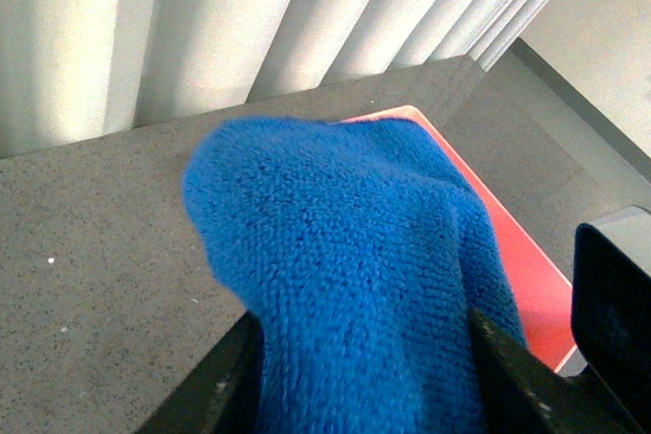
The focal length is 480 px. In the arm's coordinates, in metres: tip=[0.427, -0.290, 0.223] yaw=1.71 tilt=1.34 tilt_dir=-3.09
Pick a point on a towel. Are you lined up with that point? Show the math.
Towel: at (344, 230)
Spot straight below the gripper: (354, 328)
Error right in the image ≈ -0.008 m
Error up in the image ≈ 0.012 m
Image right, in the arm's axes = (cos(yaw), sin(yaw)) = (cos(1.71), sin(1.71)) = (-0.139, 0.990)
Image up, in the arm's axes = (-sin(yaw), cos(yaw)) = (-0.990, -0.139)
Move = error right × image right + error up × image up = -0.008 × (-0.139, 0.990) + 0.012 × (-0.990, -0.139) = (-0.011, -0.010) m
New position = tip + move = (0.427, -0.290) + (-0.011, -0.010) = (0.416, -0.300) m
Length of the move = √((-0.011)² + (-0.010)²) = 0.015 m
Lined up (within 0.02 m)? 0.015 < 0.02, so yes
